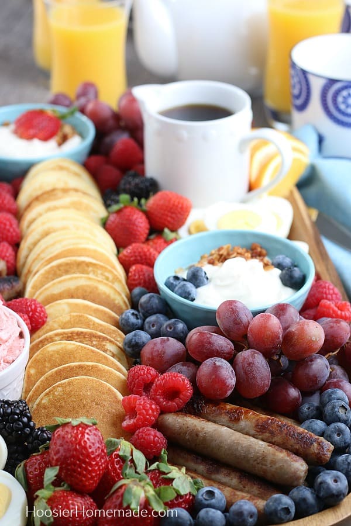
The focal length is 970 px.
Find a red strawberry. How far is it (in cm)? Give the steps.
Position in the image: (79, 453)
Endpoints: (71, 420), (88, 492)
Apparent size = sqrt((88 - 71)^2 + (492 - 420)^2) = 74 px
Actual size: about 3.4 cm
Depth = focal length * actual size / apparent size = 970 * 3.4 / 74 = 44.6 cm
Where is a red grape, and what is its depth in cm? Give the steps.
Position in the image: (251, 373)
Endpoints: (248, 349), (255, 397)
Apparent size = sqrt((255 - 248)^2 + (397 - 349)^2) = 49 px
Actual size: about 2.5 cm
Depth = focal length * actual size / apparent size = 970 * 2.5 / 49 = 49.5 cm
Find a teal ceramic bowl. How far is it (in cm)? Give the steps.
Position in the image: (210, 243)
Endpoints: (155, 278), (309, 257)
Apparent size = sqrt((309 - 155)^2 + (278 - 257)^2) = 155 px
Actual size: about 9.5 cm
Depth = focal length * actual size / apparent size = 970 * 9.5 / 155 = 59.5 cm
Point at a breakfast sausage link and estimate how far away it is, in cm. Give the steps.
Position in the image: (233, 449)
Endpoints: (158, 419), (305, 476)
Apparent size = sqrt((305 - 158)^2 + (476 - 419)^2) = 158 px
Actual size: about 7.6 cm
Depth = focal length * actual size / apparent size = 970 * 7.6 / 158 = 46.7 cm
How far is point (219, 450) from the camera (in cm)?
47.2
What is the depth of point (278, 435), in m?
0.472
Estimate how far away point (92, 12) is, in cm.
87.7
